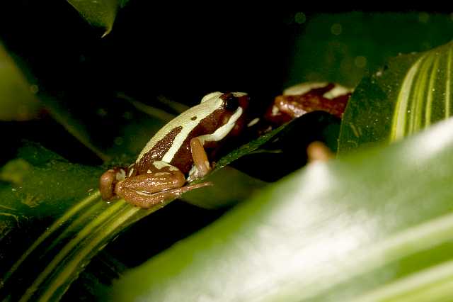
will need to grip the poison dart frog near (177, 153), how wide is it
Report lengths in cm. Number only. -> 1
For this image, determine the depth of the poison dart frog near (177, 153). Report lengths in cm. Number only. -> 8
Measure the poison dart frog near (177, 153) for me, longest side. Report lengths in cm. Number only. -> 2
